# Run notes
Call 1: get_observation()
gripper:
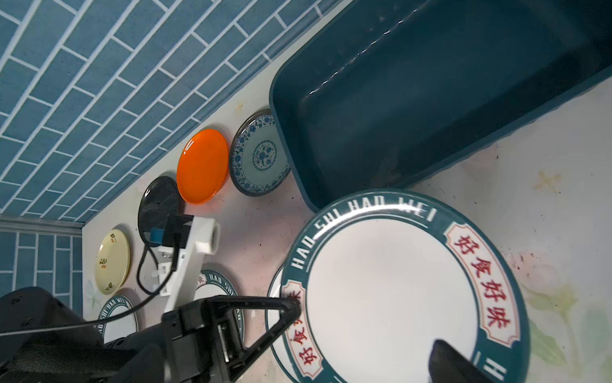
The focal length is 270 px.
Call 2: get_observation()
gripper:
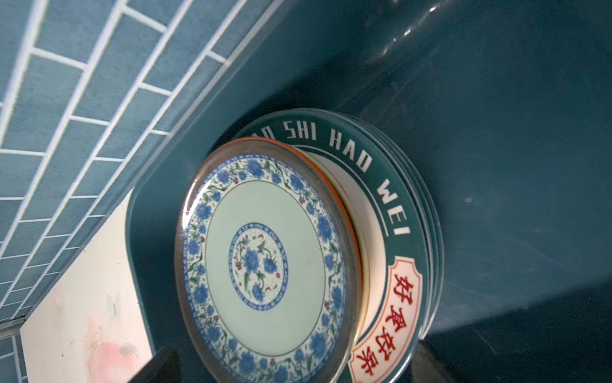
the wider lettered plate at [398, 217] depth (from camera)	14.4 cm
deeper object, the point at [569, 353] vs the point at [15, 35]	the point at [15, 35]
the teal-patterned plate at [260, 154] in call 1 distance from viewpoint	49.6 cm
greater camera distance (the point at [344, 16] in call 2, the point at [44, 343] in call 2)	the point at [44, 343] in call 2
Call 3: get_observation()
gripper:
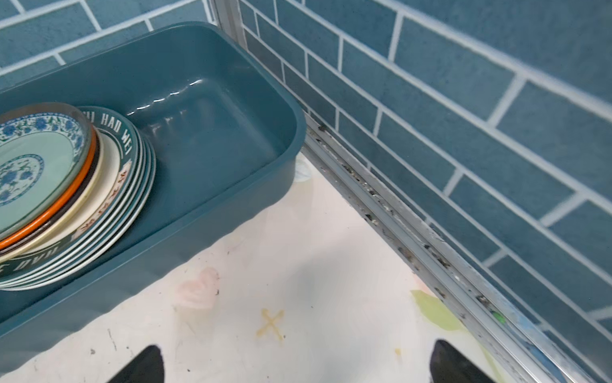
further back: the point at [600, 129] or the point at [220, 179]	the point at [220, 179]
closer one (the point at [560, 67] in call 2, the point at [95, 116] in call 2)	the point at [560, 67] in call 2
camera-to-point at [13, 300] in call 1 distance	15.4 cm
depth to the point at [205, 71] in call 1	54.0 cm
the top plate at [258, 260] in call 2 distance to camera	17.9 cm
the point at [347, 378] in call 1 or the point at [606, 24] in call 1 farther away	the point at [606, 24] in call 1
